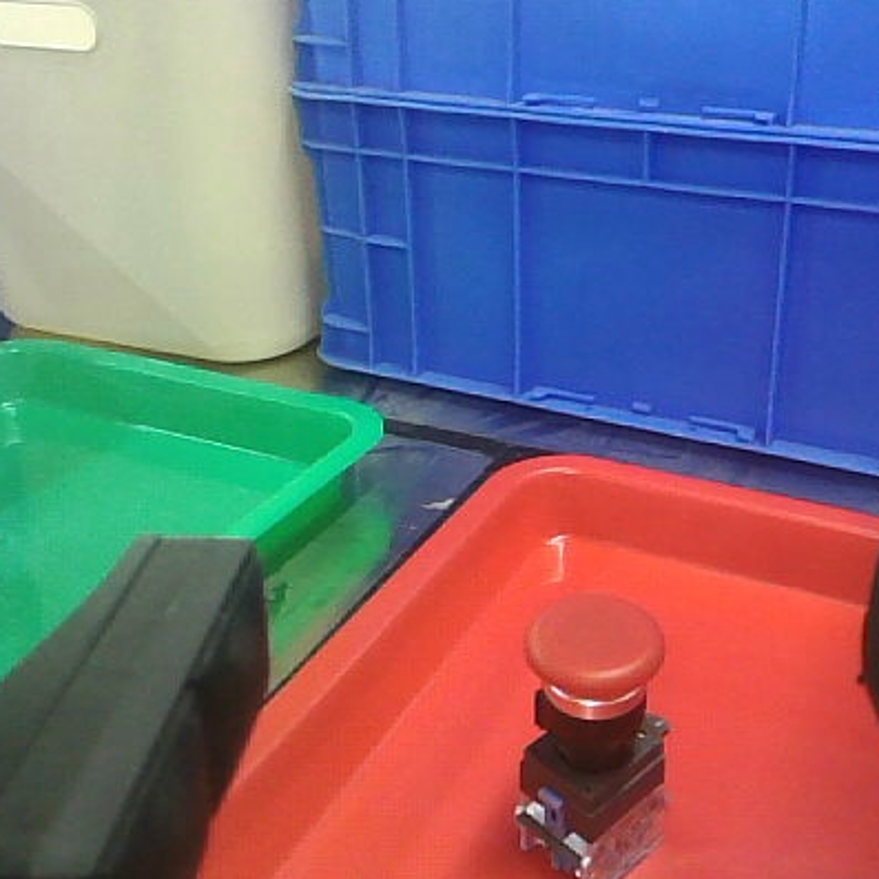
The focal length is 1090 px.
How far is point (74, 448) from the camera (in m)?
0.558
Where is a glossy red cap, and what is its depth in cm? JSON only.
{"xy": [592, 645], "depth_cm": 29.5}
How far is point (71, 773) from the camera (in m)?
0.078
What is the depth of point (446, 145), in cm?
56.1
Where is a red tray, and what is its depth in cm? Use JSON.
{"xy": [377, 778], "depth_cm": 35.2}
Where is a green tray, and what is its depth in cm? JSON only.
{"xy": [76, 450], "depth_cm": 55.6}
